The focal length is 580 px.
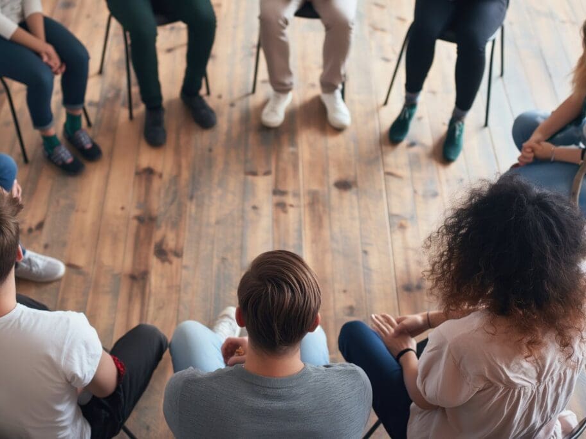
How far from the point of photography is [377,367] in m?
1.53

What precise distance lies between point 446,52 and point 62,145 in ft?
6.45

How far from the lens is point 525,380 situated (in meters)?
1.15

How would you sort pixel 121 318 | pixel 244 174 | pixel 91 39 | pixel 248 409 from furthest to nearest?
pixel 91 39 → pixel 244 174 → pixel 121 318 → pixel 248 409

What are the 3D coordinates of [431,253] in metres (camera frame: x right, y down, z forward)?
(0.36, 0.09, 1.51)

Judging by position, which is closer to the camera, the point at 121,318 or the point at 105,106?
the point at 121,318

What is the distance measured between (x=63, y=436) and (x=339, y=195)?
1.47 m

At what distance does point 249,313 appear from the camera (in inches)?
42.8

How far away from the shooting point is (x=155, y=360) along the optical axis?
161 cm

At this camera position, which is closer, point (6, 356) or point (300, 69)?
point (6, 356)

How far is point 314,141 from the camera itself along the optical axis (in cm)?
264

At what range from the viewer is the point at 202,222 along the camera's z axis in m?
2.32

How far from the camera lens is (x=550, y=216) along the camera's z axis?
3.69ft

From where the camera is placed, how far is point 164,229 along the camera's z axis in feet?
7.52

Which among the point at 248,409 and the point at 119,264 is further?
the point at 119,264

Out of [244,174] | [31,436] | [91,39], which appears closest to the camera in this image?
[31,436]

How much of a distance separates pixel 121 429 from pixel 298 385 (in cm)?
87

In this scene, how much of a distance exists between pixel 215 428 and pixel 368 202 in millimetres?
1517

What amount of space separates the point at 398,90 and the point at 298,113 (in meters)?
0.52

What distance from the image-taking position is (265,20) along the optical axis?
242 cm

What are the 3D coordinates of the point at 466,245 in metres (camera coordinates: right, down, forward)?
(0.36, 0.05, 1.20)

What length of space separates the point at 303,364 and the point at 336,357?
2.84 feet

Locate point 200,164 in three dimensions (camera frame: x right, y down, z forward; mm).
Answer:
(-402, -240, 2516)
